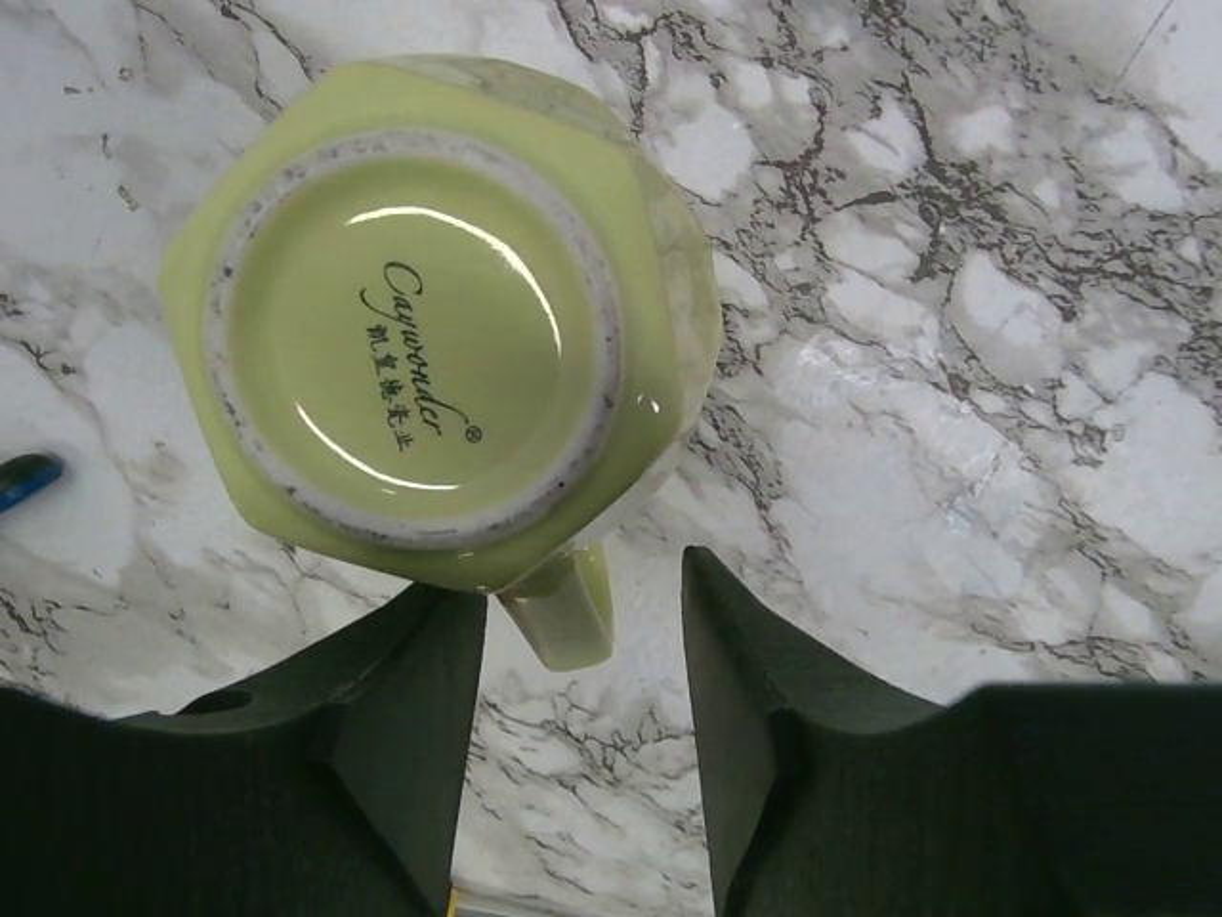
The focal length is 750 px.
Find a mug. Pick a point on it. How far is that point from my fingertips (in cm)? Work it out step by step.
Where the fingertips would meet: pixel (583, 562), depth ≈ 14.9 cm
Mug: pixel (443, 310), depth ≈ 8.0 cm
Forward = object depth − fingertip depth = 8.0 − 14.9 = -6.9 cm
Right of the fingertips ≈ -1.2 cm
Down from the fingertips ≈ -3.6 cm
Total distance = √(forward² + right² + down²) = √((-6.9)² + (-1.2)² + (-3.6)²) = 7.9 cm
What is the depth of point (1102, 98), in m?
0.183
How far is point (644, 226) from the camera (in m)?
0.082
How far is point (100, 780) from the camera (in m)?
0.043
